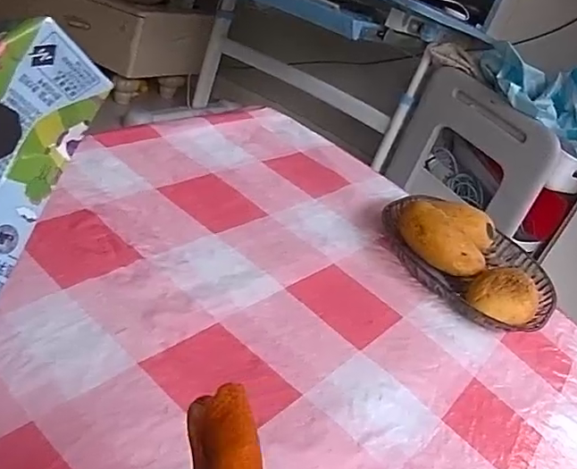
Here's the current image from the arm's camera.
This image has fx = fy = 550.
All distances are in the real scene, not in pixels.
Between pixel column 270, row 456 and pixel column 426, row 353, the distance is 13.7 cm.
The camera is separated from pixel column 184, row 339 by 25.1 cm.
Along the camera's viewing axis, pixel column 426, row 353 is 31.2 cm out.
